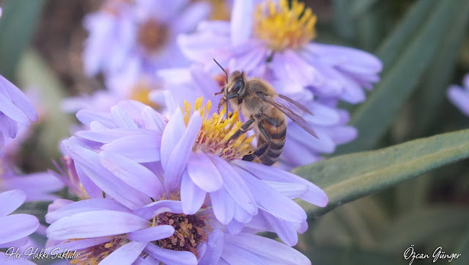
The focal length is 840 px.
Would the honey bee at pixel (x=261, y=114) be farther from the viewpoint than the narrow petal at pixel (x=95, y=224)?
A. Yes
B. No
A. Yes
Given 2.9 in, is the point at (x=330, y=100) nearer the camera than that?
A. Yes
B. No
B. No
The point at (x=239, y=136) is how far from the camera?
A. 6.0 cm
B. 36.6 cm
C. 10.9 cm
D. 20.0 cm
C. 10.9 cm
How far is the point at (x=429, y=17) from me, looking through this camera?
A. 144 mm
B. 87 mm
A. 144 mm
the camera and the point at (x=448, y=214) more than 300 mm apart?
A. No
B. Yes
A. No
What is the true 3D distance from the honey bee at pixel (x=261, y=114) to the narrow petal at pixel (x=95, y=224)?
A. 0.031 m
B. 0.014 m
A. 0.031 m
